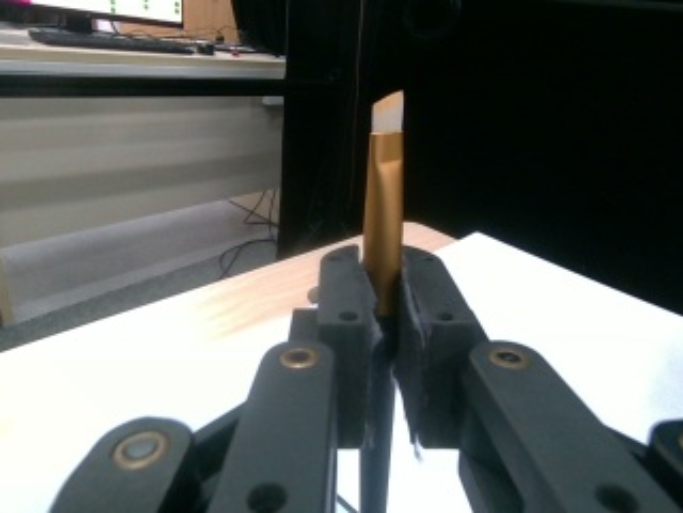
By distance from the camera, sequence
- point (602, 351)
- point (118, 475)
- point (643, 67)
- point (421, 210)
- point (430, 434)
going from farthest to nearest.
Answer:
point (421, 210)
point (643, 67)
point (602, 351)
point (430, 434)
point (118, 475)

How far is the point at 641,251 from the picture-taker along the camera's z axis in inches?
42.98

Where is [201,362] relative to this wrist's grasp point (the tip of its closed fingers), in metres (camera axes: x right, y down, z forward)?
(-0.103, 0.065, 0.200)

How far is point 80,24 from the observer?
1466 mm

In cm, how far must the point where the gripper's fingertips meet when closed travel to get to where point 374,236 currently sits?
2.0

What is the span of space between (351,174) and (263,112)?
49.7 centimetres

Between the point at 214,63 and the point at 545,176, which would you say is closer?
the point at 545,176

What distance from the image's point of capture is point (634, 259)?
1.106 meters

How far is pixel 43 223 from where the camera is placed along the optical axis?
127.7 cm

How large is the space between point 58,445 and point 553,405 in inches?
10.40

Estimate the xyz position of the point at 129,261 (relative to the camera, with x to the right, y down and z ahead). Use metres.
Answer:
(-0.783, 0.020, 1.690)

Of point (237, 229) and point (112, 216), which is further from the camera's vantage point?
point (237, 229)

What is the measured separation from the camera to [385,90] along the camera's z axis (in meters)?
1.450

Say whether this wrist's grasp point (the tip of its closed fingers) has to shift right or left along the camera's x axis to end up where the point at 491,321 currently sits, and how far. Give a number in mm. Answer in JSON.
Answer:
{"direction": "right", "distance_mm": 127}

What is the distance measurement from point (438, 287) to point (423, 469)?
0.689 feet

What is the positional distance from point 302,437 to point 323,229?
1557 mm

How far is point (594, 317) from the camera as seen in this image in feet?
1.474

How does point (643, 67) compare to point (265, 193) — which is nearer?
point (643, 67)

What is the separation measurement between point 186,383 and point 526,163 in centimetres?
115.8

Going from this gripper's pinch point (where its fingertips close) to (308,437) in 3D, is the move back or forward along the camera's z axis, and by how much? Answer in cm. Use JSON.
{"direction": "back", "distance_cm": 5.9}

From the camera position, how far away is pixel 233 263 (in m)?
1.861

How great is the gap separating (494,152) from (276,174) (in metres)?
0.954

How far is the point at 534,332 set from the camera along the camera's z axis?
1.351 feet

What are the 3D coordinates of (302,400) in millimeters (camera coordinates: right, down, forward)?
(-5, 19, 60)

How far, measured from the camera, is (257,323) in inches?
15.33

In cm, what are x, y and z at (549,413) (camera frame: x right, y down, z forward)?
(2.7, 2.0, 5.9)

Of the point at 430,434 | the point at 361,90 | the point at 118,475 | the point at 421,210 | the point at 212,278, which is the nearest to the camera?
the point at 118,475
